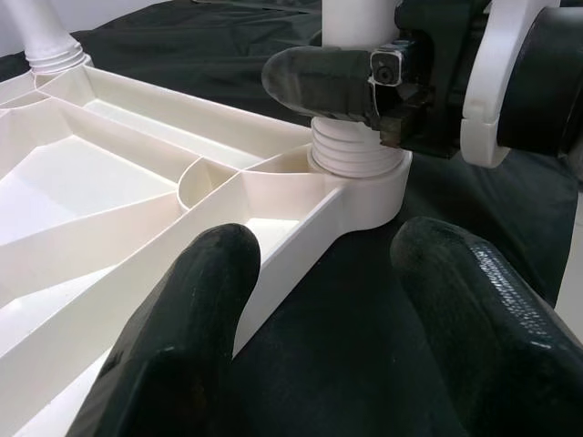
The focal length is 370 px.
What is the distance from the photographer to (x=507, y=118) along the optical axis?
117 mm

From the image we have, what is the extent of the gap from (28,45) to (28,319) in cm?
26.3

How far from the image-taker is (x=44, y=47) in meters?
0.313

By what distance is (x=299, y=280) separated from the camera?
0.182m

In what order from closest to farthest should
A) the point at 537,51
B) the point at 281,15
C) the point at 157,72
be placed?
the point at 537,51, the point at 157,72, the point at 281,15

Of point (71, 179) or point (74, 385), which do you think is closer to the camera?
point (74, 385)

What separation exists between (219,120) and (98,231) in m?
0.117

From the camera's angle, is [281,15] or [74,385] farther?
[281,15]

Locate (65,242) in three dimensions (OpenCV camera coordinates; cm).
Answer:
(-11.0, 1.1, 17.6)

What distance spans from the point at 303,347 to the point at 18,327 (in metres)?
0.125

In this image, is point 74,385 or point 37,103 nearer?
point 74,385

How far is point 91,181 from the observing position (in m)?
0.242

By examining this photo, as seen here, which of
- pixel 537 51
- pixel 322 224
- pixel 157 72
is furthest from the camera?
pixel 157 72

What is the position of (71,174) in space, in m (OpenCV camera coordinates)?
(-0.153, -0.031, 0.251)

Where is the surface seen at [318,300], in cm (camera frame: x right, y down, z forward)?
(1.1, 3.9, 17.6)

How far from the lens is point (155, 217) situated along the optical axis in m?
0.190

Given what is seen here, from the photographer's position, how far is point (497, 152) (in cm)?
13.0

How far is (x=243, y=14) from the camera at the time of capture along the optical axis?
49.8 centimetres

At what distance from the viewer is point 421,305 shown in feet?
0.277

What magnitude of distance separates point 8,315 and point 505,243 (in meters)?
0.246

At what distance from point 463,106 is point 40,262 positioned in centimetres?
19.3

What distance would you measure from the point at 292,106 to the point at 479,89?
0.076m

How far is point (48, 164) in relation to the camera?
0.859ft
